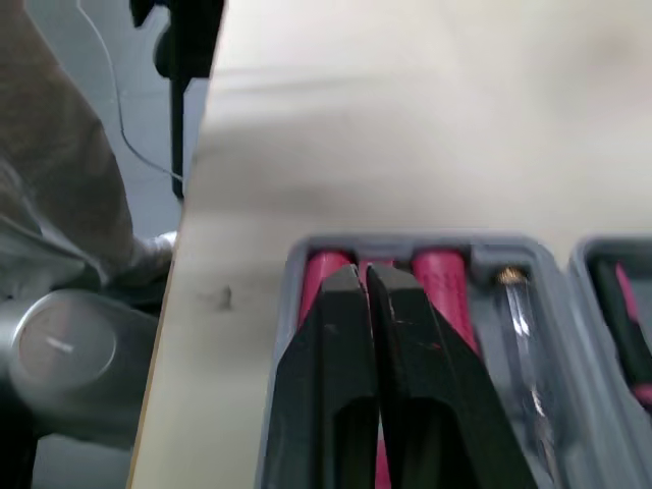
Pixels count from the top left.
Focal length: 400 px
[request] Depth comparison between the surface at (613, 399) and the surface at (490, 394): which is farther?
[A] the surface at (490, 394)
[B] the surface at (613, 399)
[reply] B
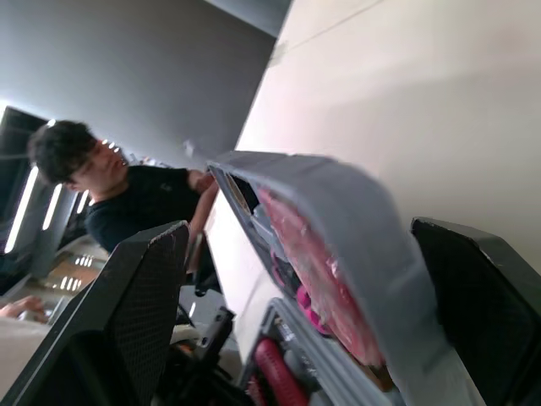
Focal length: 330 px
[request] Depth comparison between the surface at (246, 379) and the surface at (453, 300): which is farther?
[A] the surface at (246, 379)
[B] the surface at (453, 300)
[reply] A
